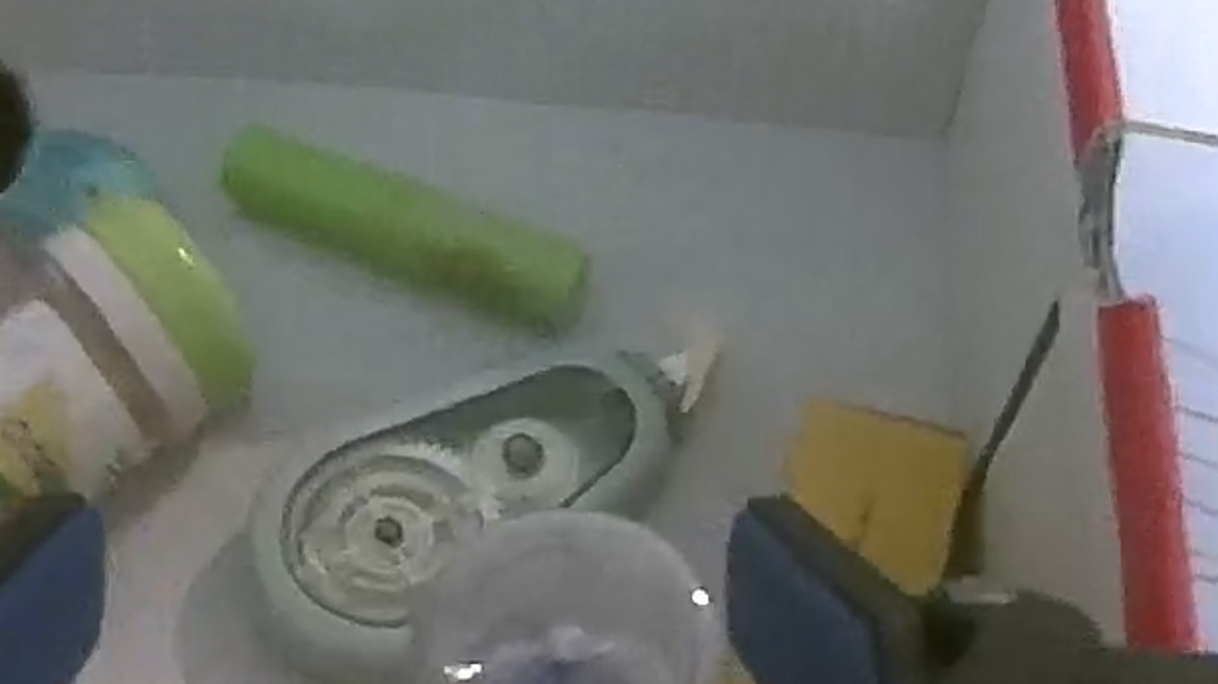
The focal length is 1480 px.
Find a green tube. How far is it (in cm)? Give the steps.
Pixel: (306, 191)
Edges: (222, 160), (584, 296)
Span in the image = sqrt((584 - 222)**2 + (296 - 160)**2) = 387 px
Real span ~ 8.2 cm
Distance from the camera = focal length * real span / span in the image = 1480 * 8.2 / 387 = 31.4 cm
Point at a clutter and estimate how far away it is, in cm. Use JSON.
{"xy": [108, 369], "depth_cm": 25.0}
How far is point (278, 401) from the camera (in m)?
0.29
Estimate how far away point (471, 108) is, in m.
0.34
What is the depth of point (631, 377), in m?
0.27
